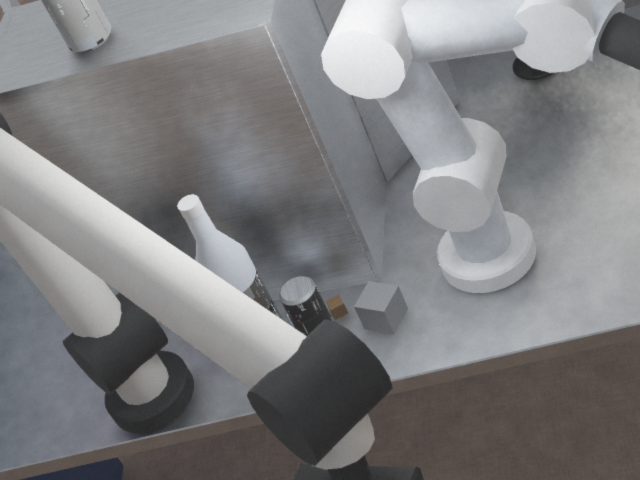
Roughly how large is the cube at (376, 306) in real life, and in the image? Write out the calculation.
True size ≈ 7.6 cm
Opposite edges: (356, 303), (406, 311)
Apparent size = √((406 - 356)² + (311 - 303)²) = 51 px
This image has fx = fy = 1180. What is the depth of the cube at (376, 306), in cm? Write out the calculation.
Depth = focal length × true size / apparent size = 1180 × 7.6 / 51 = 175.8 cm
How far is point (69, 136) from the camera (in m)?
1.625
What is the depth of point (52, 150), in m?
1.645
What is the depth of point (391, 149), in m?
1.920
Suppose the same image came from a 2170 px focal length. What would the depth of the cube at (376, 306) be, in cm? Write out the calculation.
Depth = focal length × true size / apparent size = 2170 × 7.6 / 51 = 323.4 cm
